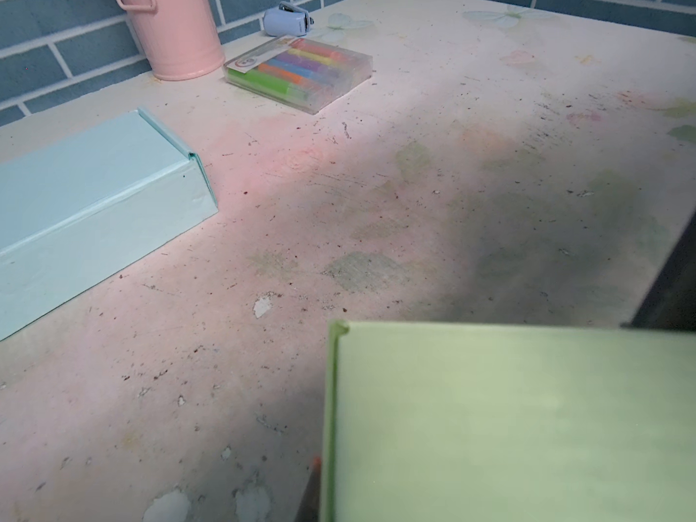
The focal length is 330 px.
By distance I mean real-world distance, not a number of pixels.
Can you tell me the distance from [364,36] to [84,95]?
37.5 centimetres

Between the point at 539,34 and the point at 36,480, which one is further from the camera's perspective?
the point at 539,34

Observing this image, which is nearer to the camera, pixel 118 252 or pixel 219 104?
pixel 118 252

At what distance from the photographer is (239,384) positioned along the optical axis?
161mm

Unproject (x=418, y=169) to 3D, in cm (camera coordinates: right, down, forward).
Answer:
(5.5, -6.6, 26.9)

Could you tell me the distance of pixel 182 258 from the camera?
22.0cm

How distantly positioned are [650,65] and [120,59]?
618mm

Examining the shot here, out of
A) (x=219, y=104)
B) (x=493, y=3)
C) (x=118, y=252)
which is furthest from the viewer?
(x=493, y=3)

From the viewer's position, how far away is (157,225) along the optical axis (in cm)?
22.0

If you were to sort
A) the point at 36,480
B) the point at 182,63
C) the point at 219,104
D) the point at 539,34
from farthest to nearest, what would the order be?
the point at 539,34
the point at 182,63
the point at 219,104
the point at 36,480

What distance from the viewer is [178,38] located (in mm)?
387

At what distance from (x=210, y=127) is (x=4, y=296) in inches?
8.55

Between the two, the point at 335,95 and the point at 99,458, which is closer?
the point at 99,458

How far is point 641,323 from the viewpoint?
70 millimetres

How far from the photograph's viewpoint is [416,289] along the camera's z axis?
0.194 m

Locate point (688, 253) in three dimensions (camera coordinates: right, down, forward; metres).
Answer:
(0.065, -0.001, 0.065)

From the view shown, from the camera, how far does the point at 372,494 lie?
4.5cm

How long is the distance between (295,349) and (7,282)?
0.164 meters

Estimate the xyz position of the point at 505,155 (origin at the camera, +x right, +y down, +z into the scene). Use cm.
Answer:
(12.6, -7.7, 27.4)

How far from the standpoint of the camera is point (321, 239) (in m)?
0.224

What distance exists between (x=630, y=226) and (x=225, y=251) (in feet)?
0.863

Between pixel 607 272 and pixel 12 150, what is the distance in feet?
1.709

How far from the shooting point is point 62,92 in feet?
1.376
